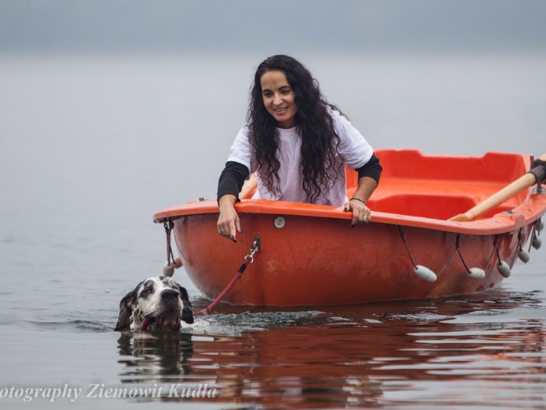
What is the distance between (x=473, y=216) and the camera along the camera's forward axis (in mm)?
18729

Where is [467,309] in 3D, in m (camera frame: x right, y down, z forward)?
(1.37, 0.73, 17.18)

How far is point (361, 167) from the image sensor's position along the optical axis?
1620 cm

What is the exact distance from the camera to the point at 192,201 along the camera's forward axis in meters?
18.1

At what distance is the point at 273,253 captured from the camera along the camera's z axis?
617 inches

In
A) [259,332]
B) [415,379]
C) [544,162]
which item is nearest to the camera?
[415,379]

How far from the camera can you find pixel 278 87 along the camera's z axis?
51.4 ft

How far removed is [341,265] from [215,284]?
1250 mm

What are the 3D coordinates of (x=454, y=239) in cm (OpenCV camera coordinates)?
(126, 24, 1693)

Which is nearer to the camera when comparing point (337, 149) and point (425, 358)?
point (425, 358)

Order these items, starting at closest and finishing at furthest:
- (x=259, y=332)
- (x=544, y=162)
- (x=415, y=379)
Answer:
(x=415, y=379), (x=259, y=332), (x=544, y=162)

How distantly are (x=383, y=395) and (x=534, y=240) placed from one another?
9.57 meters

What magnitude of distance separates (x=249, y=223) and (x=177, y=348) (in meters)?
1.69

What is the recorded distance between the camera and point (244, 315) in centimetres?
1600

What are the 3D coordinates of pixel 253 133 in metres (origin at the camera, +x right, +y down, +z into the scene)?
(-0.13, -0.46, 15.91)

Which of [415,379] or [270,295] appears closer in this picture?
[415,379]

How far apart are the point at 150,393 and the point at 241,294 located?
4.58m

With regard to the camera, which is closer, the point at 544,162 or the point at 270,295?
the point at 270,295

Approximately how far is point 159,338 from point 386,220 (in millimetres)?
1927

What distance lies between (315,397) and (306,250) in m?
4.33

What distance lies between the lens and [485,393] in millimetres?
11489

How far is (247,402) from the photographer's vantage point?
11.3 metres

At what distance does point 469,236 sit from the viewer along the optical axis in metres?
17.3
